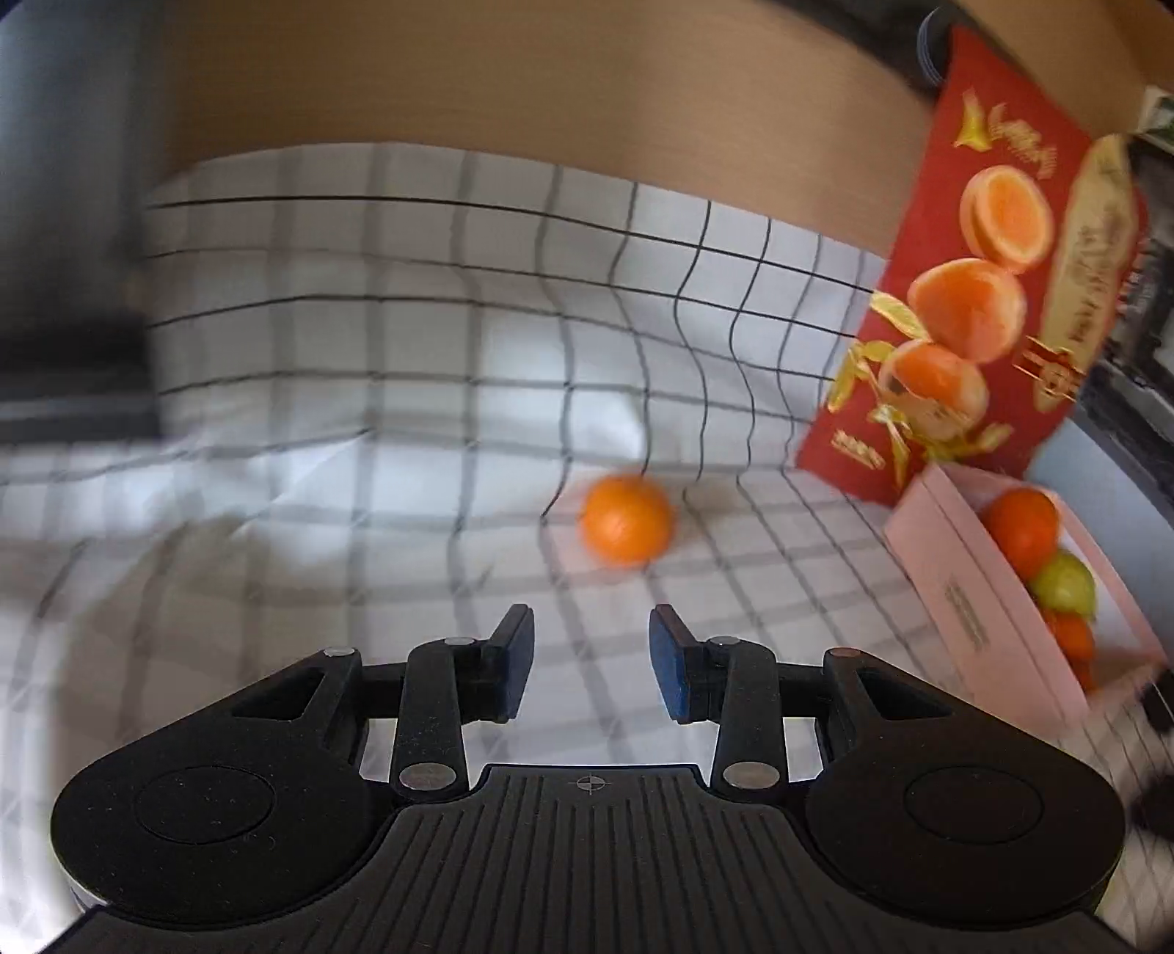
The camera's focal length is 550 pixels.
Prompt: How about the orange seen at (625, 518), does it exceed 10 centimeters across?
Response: No.

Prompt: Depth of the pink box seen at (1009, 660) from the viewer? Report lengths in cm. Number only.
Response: 22.6

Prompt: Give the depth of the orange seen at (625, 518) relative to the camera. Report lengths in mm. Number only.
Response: 252

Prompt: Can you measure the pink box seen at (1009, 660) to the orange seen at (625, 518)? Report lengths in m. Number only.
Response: 0.232

